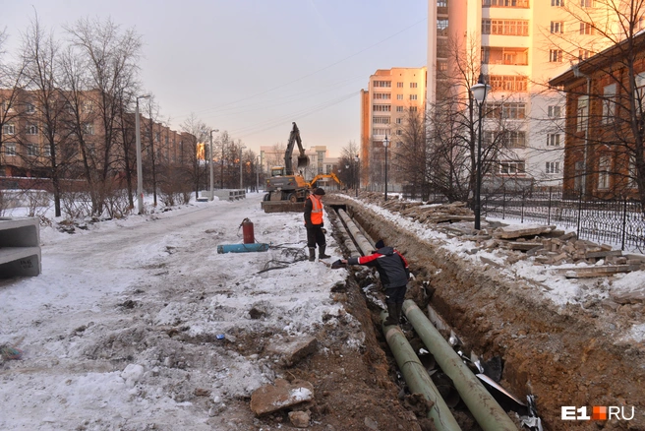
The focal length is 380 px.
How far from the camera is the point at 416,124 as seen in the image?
29797 mm

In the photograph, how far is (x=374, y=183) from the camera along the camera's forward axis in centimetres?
5962

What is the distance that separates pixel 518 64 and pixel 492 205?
3025 cm

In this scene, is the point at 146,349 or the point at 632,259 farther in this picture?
the point at 632,259

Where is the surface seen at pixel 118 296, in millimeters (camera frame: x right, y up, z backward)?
(-3475, -1381, -6410)

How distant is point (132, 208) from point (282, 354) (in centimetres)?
2033

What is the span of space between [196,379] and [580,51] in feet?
37.4

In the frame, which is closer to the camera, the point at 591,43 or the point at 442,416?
the point at 442,416

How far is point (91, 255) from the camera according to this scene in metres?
9.38

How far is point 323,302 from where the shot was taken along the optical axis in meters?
5.54

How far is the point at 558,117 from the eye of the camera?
9.51 m

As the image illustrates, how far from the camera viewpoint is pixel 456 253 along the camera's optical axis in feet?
28.1

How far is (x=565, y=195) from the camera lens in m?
12.1

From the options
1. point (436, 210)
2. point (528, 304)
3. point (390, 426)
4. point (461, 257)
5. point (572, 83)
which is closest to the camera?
point (390, 426)

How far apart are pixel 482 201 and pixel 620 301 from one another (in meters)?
11.9

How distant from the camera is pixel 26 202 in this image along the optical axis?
15359mm

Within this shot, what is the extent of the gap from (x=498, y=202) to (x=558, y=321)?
12.5 meters

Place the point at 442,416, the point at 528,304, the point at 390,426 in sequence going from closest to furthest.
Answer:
the point at 390,426, the point at 442,416, the point at 528,304

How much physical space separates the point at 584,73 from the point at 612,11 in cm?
363

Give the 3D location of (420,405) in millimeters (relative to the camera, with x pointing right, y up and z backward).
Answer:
(1031, -2005, -3967)

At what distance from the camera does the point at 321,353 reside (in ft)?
14.2

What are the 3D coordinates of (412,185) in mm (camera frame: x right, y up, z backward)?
(6330, 2110, -26484)

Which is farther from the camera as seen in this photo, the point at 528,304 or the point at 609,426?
the point at 528,304
